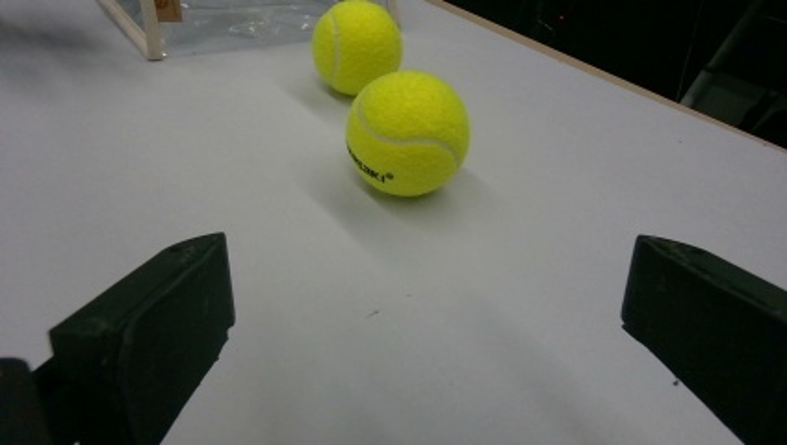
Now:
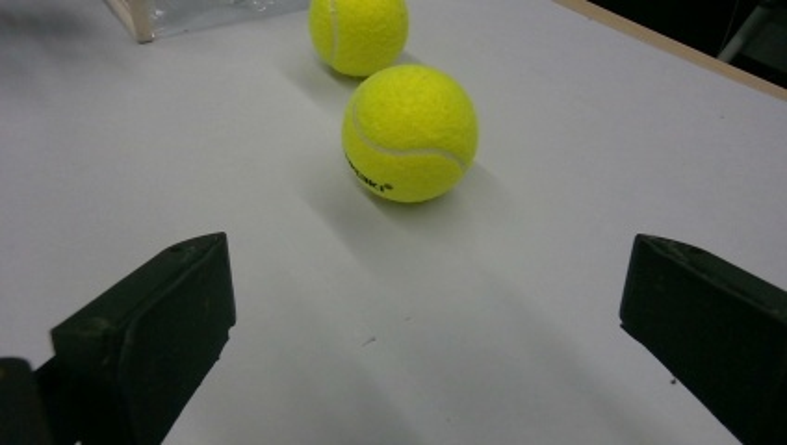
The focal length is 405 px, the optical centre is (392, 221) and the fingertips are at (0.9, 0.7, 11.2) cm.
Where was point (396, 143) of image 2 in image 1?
[398, 133]
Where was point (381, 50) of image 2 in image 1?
[378, 70]
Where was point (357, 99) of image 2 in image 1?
[362, 97]
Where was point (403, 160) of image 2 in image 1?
[404, 148]
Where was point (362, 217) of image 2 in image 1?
[363, 210]
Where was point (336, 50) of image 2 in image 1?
[337, 69]
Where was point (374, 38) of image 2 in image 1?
[372, 58]
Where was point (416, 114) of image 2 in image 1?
[417, 107]
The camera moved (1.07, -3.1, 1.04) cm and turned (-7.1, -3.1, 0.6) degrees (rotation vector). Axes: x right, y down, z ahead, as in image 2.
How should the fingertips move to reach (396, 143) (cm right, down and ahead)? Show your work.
In image 1: (398, 133)
Lens distortion: small
With the camera's turn undone = (398, 133) rotated by (7.1, 3.1, -0.6) degrees = (419, 78)
Shift in y = 78 − 143 = -65 px
Pixels from centre = 78 − 221 = -143 px
Depth = (focal length × move down − pixels from centre × move ahead) / shift = (405 × (-3.1) − (-143) × 1.04) / (-65) = (-1255.5 − (-148.72)) / (-65) = -1106.78 / (-65) = 17.0 cm
Right of the camera = (x − centre x) × depth / focal length = (396 − 392) × 17.0 / 405 = 0.2 cm
Down from the camera = (y − centre y) × depth / focal length = (143 − 221) × 17.0 / 405 = -3.3 cm
Offset = (right, down, depth) − fingertips = (0.2, -3.3, 17.0) − (0.9, 0.7, 11.2) = (-0.7, -4.0, 5.8) cm
Between the fingers? no
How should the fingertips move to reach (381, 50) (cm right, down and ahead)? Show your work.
In image 1: (378, 70)
Lens distortion: small
With the camera's turn undone = (378, 70) rotated by (7.1, 3.1, -0.6) degrees = (398, 10)
Shift in y = 10 − 50 = -40 px
Pixels from centre = 10 − 221 = -211 px
Depth = (focal length × move down − pixels from centre × move ahead) / shift = (405 × (-3.1) − (-211) × 1.04) / (-40) = (-1255.5 − (-219.44)) / (-40) = -1036.06 / (-40) = 25.9 cm
Right of the camera = (x − centre x) × depth / focal length = (381 − 392) × 25.9 / 405 = -0.7 cm
Down from the camera = (y − centre y) × depth / focal length = (50 − 221) × 25.9 / 405 = -10.9 cm
Offset = (right, down, depth) − fingertips = (-0.7, -10.9, 25.9) − (0.9, 0.7, 11.2) = (-1.6, -11.6, 14.7) cm
Between the fingers? no
